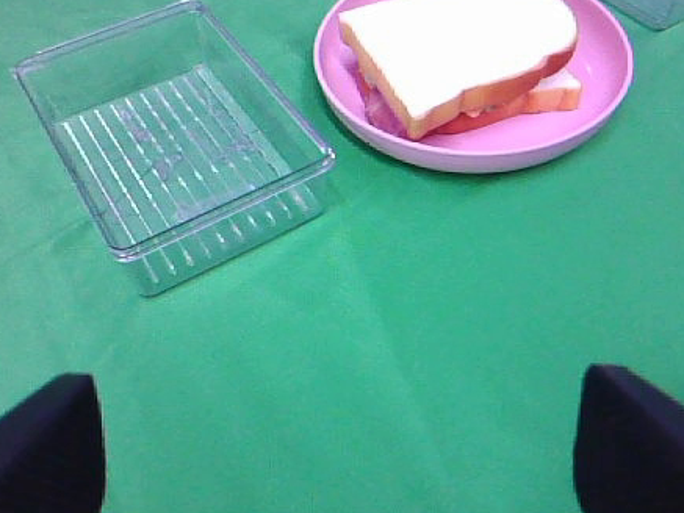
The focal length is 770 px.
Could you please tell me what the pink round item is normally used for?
It is normally used for holding and serving food.
Depth of the spot at (251, 415) from the viewer? Use millimetres. Leave out the unit.
390
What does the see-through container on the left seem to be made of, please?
Clear plastic
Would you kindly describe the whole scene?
A green surface holds an empty clear container on the left and a sandwich on a pink plate at the upper right. Part of another clear item shows in the top right corner, and two dark gripper fingers are visible at the lower edges of the photo.
How far away does the pink plate near (598, 74) sit from the point where this was shot? Use millimetres. Leave out the unit.
521
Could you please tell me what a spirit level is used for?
It is used to check whether a surface is perfectly horizontal or vertical.
What's the length of the vector from the pink plate near (598, 74) to the sandwich near (464, 50)? Use millimetres. Leave out the unit.
102
